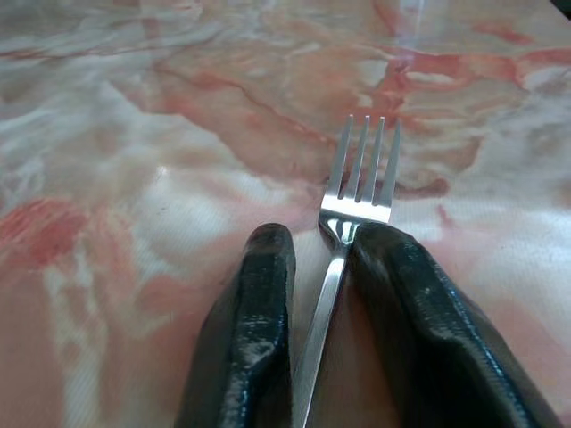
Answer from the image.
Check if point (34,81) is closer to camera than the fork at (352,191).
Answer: no
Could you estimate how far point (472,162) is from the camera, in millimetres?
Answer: 144
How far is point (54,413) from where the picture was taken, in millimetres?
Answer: 86
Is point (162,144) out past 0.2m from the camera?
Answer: no
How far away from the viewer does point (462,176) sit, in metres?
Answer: 0.139
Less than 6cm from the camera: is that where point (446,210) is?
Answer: no
